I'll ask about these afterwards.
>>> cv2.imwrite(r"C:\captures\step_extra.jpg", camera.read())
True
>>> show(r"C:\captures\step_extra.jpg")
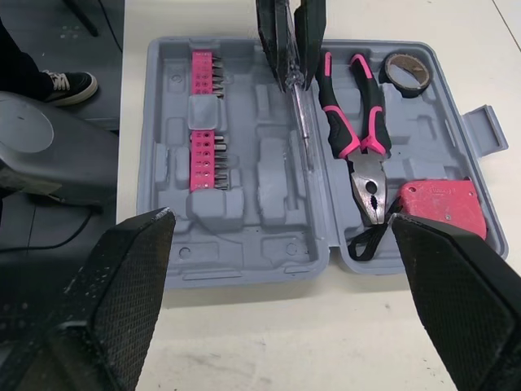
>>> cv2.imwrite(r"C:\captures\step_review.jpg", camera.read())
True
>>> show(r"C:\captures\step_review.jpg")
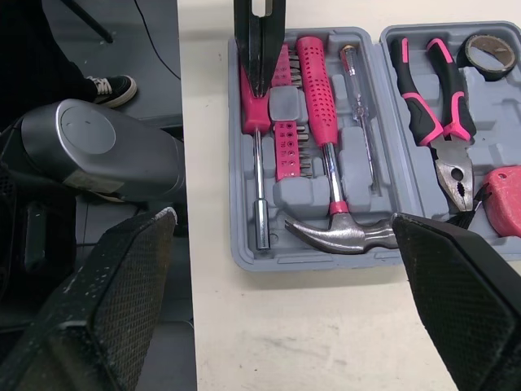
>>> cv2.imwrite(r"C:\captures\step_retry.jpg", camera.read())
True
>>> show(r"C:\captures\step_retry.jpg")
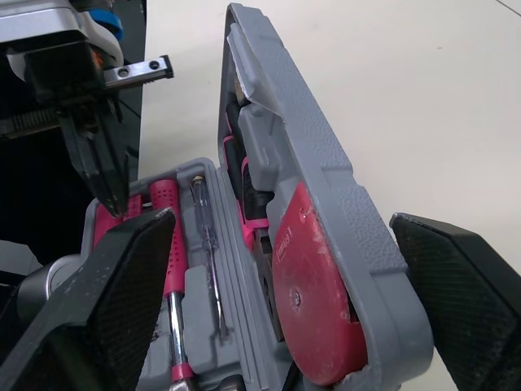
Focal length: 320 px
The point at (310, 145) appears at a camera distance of 95 millimeters.
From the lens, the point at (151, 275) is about 77 millimeters away.
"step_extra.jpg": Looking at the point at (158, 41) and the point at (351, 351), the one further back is the point at (158, 41).
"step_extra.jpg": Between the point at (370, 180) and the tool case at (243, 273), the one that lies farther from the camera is the point at (370, 180).
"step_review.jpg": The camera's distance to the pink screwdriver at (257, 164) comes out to 222 millimeters.
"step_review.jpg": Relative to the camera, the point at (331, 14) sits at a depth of 297 millimeters.
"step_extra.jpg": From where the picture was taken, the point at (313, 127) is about 233 millimeters away.
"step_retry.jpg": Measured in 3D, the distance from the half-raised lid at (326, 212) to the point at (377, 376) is 37 millimeters.
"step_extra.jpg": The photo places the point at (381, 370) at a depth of 200 millimeters.
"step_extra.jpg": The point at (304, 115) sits 220 millimeters from the camera.
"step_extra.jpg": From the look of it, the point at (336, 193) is 218 millimeters from the camera.
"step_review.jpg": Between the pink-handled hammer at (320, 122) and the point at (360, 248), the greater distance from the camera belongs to the pink-handled hammer at (320, 122).
